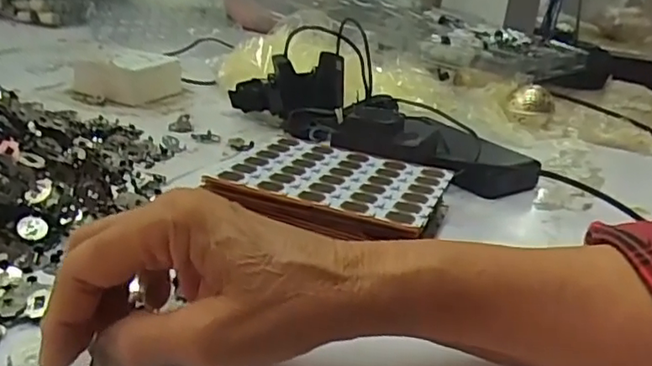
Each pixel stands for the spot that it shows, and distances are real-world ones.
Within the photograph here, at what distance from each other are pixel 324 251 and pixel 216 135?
36.6 centimetres

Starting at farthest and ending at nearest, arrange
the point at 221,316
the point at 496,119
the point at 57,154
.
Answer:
the point at 496,119 > the point at 57,154 > the point at 221,316

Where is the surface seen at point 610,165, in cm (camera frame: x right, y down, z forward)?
(29.5, -1.8, 63.0)

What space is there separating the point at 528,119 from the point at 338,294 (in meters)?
0.509

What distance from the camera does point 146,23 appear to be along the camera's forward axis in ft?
3.380

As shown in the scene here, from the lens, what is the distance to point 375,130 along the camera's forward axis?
19.29 inches

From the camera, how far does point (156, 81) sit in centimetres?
68.7

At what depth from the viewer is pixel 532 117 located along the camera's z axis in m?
0.683

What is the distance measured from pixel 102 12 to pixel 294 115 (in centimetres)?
61.0

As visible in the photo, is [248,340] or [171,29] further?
[171,29]

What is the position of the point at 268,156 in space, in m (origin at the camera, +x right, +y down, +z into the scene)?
(-0.043, -0.020, 0.459)

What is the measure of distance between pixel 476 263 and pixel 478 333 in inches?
1.21

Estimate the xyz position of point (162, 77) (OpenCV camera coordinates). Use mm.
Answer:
(-188, -121, 699)

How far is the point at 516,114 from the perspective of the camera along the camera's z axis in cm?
68.7

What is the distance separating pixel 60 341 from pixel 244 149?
33.6cm

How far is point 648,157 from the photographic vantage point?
666 millimetres

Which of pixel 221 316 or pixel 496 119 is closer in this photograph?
pixel 221 316

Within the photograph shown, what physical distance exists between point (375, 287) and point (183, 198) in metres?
0.085

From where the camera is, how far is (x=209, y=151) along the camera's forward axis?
56.2 cm

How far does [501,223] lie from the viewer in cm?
47.9

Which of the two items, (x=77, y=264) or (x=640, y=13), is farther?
(x=640, y=13)

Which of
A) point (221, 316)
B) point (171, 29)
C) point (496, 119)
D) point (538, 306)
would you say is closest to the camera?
point (221, 316)

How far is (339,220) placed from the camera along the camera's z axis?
384 millimetres
